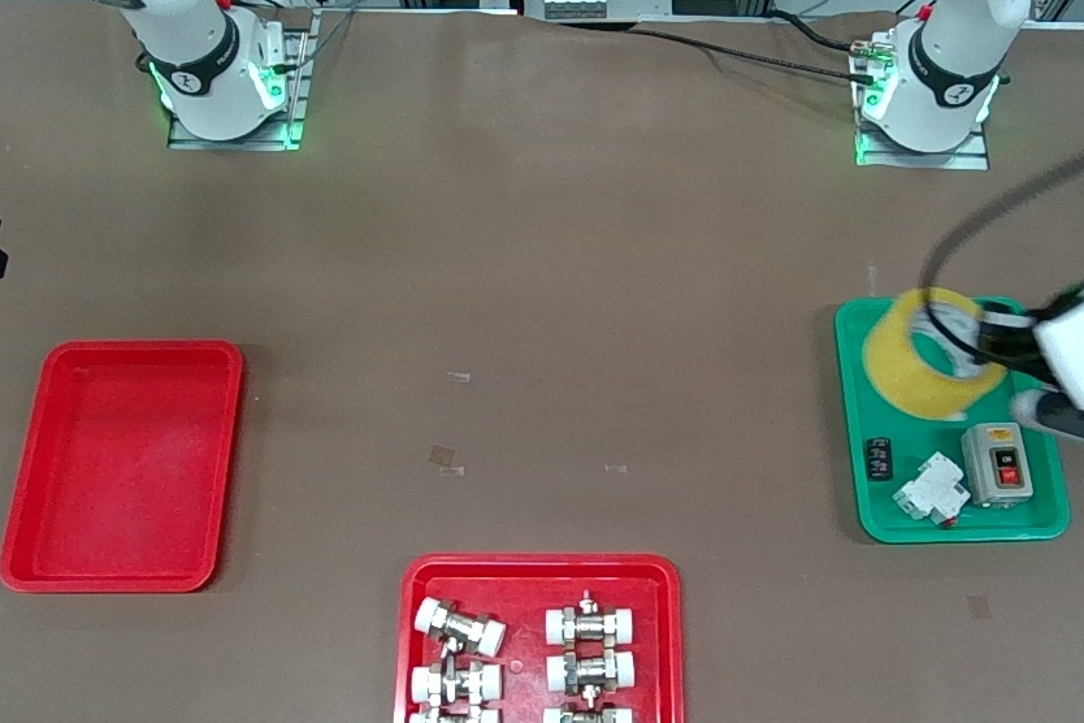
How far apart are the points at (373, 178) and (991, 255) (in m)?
0.896
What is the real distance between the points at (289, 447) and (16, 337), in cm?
42.7
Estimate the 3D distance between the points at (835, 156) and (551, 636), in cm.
81.6
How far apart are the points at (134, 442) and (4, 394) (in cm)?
19.8
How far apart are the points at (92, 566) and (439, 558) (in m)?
0.438
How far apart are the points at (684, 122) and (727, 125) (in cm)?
6.8
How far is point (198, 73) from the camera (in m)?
1.158
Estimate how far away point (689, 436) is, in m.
1.118
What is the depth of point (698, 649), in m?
1.030
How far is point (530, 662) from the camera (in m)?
1.021
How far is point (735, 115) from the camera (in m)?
1.284
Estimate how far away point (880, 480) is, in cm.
107.8
